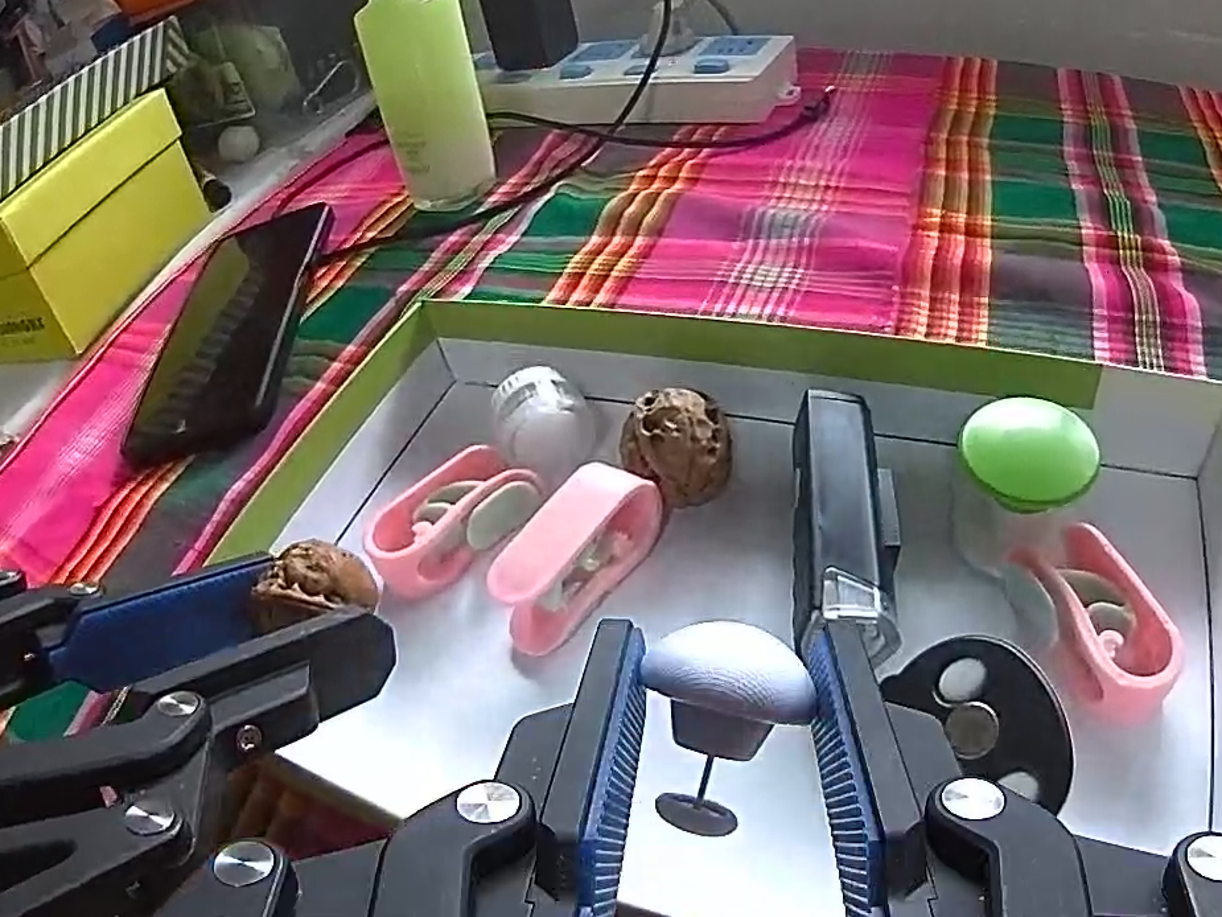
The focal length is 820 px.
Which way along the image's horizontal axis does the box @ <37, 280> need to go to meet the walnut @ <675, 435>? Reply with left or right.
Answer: right
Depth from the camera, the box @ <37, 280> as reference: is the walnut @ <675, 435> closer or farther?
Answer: closer
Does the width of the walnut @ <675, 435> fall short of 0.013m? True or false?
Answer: false
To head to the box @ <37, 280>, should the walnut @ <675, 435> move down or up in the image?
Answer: up
